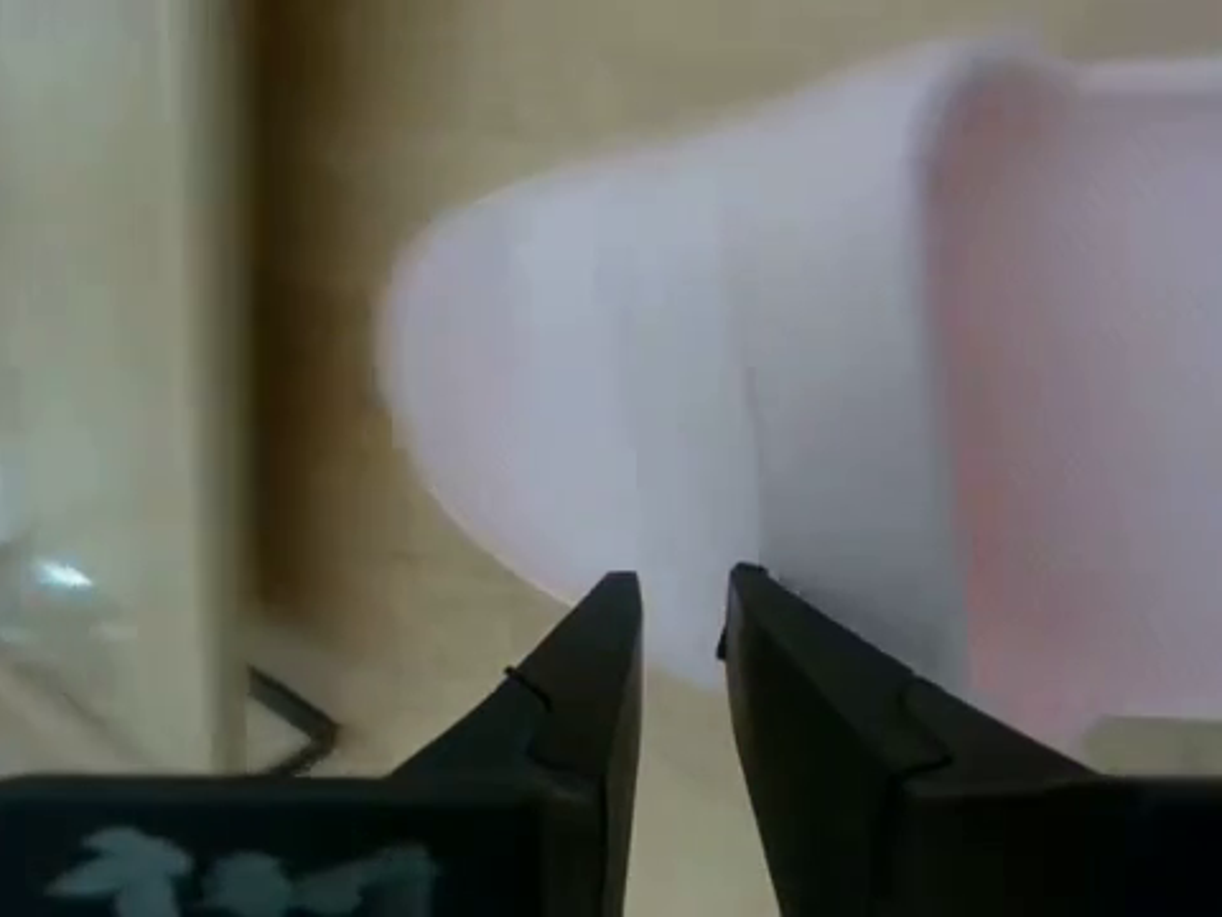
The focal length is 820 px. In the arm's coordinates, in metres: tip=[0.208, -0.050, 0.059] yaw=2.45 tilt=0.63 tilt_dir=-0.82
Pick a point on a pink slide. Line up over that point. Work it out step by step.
Pink slide: pixel (841, 385)
Spot straight below the gripper: (761, 543)
Gap right in the image ≈ 0.012 m
Gap up in the image ≈ 0.027 m
Image right, in the arm's axes = (cos(yaw), sin(yaw)) = (cos(2.45), sin(2.45)) = (-0.770, 0.638)
Image up, in the arm's axes = (-sin(yaw), cos(yaw)) = (-0.638, -0.770)
Move = gap right × image right + gap up × image up = 0.012 × (-0.770, 0.638) + 0.027 × (-0.638, -0.770) = (-0.026, -0.013) m
New position = tip + move = (0.208, -0.050) + (-0.026, -0.013) = (0.182, -0.063) m
Distance to move = √((-0.026)² + (-0.013)²) = 0.029 m
Already lined up (within 0.02 m)? 0.029 ≥ 0.02, so no
